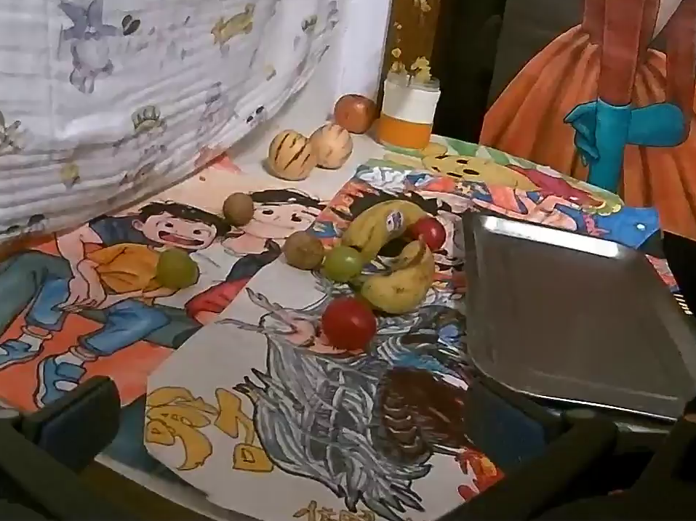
- If the arm drove the camera straight at either of the painted poster near (640, 50) or the red tomato near (349, 319) at the same speed, which would leave less time to stop before impact? Format: JSON
- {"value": "the red tomato"}
- Suppose a depth-based mist overlay is applied to the picture. Which of the painted poster near (640, 50) or the red tomato near (349, 319) would be hidden less by the mist? Format: JSON
- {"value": "the red tomato"}
- With the camera turning rightward, would whatever is at the centre of the current view leave the shot later or earlier than the painted poster near (640, 50)? Format: JSON
- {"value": "earlier"}
- Using top-left origin pixel coordinates, which of the red tomato near (349, 319) or the painted poster near (640, 50) has the minimum vertical coordinate? Format: JSON
- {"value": "the painted poster"}
- Working leftmost-first in the camera view, which should be grasped before the other, the painted poster near (640, 50) or the red tomato near (349, 319)? Format: JSON
- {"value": "the red tomato"}
